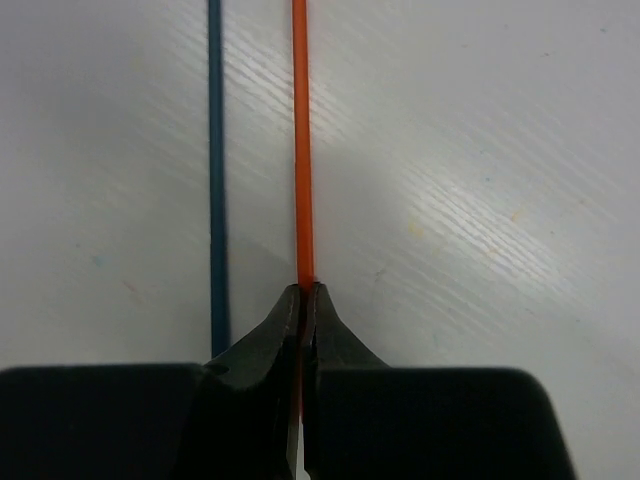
Query: Tell me how far it is between the surface at (438,88) and the surface at (362,195). Round it. Reply in plain English.
Result: The distance separating the surface at (438,88) and the surface at (362,195) is roughly 5 cm.
Query: If I'm looking through this camera, how far away is the surface at (362,195)? Round it. Reply in plain English.
Result: The surface at (362,195) has a depth from the camera of 15 cm.
Query: From this vantage point, how far off is the surface at (438,88)? Round it. Reply in plain English.
Result: Along the camera's viewing axis, the surface at (438,88) is 14 cm out.
Query: The surface at (248,63) — depth? Round it. Reply in plain English.
Result: The range from the camera to the surface at (248,63) is 14 cm.
Query: What distance is the surface at (97,112) from the camera at? Round it. Reply in plain English.
Result: The surface at (97,112) is at a depth of 14 cm.
